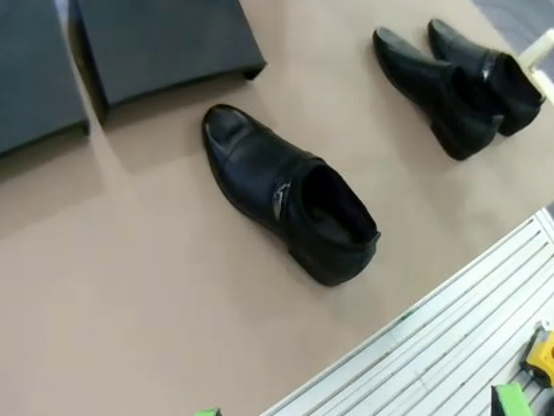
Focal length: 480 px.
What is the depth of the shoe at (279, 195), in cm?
55.6
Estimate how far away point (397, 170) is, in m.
0.696
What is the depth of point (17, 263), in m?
0.429
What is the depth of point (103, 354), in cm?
44.4
